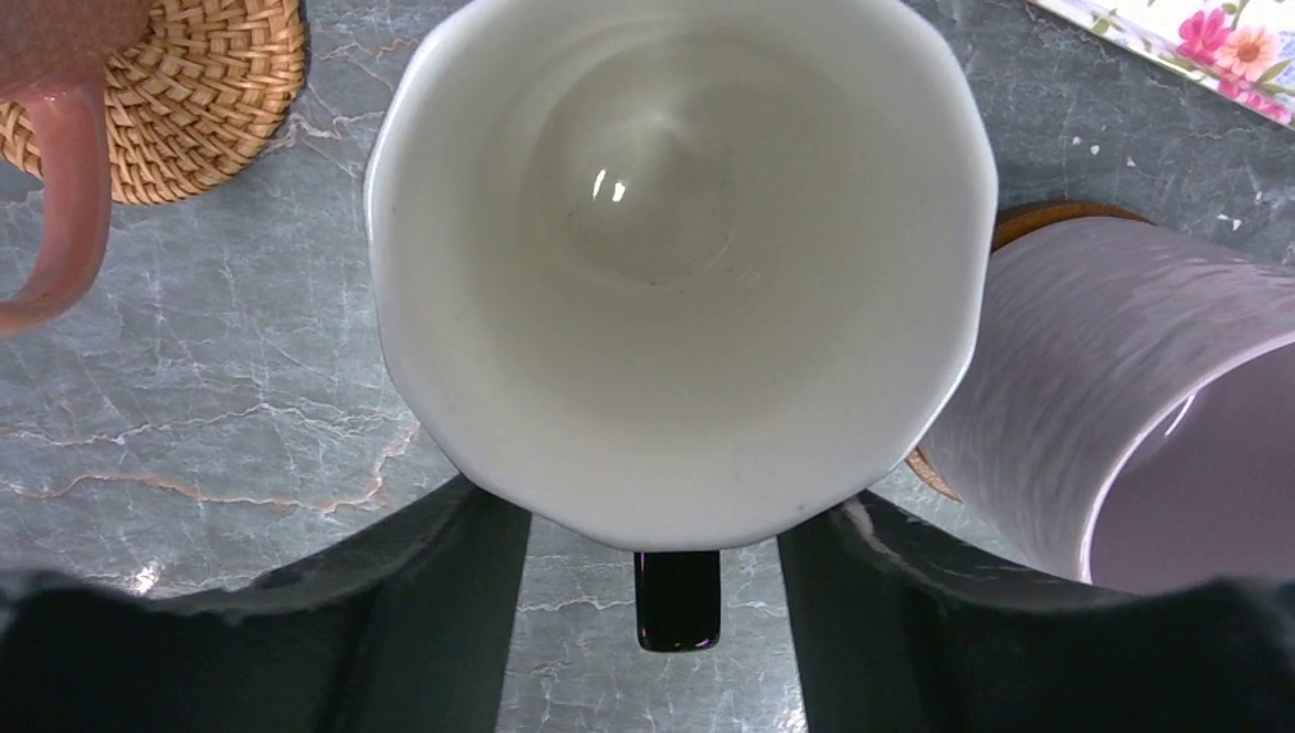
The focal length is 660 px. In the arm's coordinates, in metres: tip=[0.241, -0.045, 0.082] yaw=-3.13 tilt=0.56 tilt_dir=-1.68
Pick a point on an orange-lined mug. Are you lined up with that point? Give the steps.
Orange-lined mug: at (60, 34)
Spot straight below the gripper: (634, 354)
Error right in the picture ≈ -0.120 m
Error up in the picture ≈ 0.088 m
Picture right, in the arm's axes = (cos(yaw), sin(yaw)) = (cos(-3.13), sin(-3.13)) = (-1.000, -0.012)
Picture up, in the arm's axes = (-sin(yaw), cos(yaw)) = (0.012, -1.000)
Move = error right * picture right + error up * picture up = -0.120 * (-1.000, -0.012) + 0.088 * (0.012, -1.000) = (0.121, -0.087) m
Target = tip + move = (0.241, -0.045) + (0.121, -0.087) = (0.362, -0.132) m
Distance to move = sqrt(0.121^2 + (-0.087)^2) = 0.149 m
Lined up (within 0.02 m)? 0.149 >= 0.02, so no
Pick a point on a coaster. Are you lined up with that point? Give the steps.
Coaster: at (203, 83)
Spot straight below the gripper: (634, 354)
Error right in the picture ≈ -0.114 m
Error up in the picture ≈ 0.082 m
Picture right, in the arm's axes = (cos(yaw), sin(yaw)) = (cos(-3.13), sin(-3.13)) = (-1.000, -0.012)
Picture up, in the arm's axes = (-sin(yaw), cos(yaw)) = (0.012, -1.000)
Move = error right * picture right + error up * picture up = -0.114 * (-1.000, -0.012) + 0.082 * (0.012, -1.000) = (0.115, -0.081) m
Target = tip + move = (0.241, -0.045) + (0.115, -0.081) = (0.356, -0.126) m
Distance to move = sqrt(0.115^2 + (-0.081)^2) = 0.141 m
Lined up (within 0.02 m)? 0.141 >= 0.02, so no
